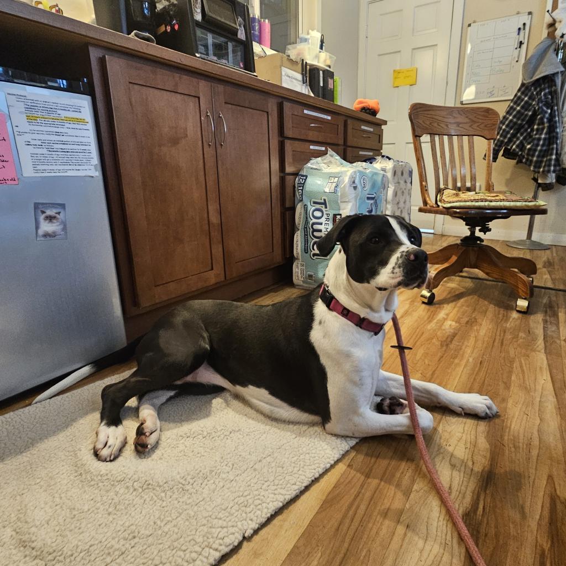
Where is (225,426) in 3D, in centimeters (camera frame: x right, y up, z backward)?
(-17, -43, -110)

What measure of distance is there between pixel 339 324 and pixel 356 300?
0.25 feet

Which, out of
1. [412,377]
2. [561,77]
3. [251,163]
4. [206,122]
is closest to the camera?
[412,377]

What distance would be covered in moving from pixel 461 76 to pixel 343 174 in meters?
2.89

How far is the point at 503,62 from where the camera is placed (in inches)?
148

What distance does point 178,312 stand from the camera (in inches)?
47.9

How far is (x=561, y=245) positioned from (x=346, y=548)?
4.18m

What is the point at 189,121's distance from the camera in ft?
5.37

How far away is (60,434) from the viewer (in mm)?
1077

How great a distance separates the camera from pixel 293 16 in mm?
3725

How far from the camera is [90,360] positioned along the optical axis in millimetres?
1432

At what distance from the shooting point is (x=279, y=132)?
2.26 m

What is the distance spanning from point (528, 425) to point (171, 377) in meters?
1.07

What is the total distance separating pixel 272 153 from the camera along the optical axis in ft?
7.23

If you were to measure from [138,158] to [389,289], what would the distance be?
1.11m

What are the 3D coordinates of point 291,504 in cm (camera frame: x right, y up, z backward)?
(2, -50, -84)

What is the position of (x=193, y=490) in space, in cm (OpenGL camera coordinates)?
(-21, -49, -87)

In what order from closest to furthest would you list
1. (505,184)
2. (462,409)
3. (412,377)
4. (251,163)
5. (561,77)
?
(462,409) → (412,377) → (251,163) → (561,77) → (505,184)

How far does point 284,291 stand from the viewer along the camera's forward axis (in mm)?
2367

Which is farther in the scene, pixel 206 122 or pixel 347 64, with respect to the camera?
pixel 347 64

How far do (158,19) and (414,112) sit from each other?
157cm

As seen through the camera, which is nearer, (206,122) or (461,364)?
(461,364)

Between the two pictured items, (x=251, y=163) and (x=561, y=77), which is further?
(x=561, y=77)
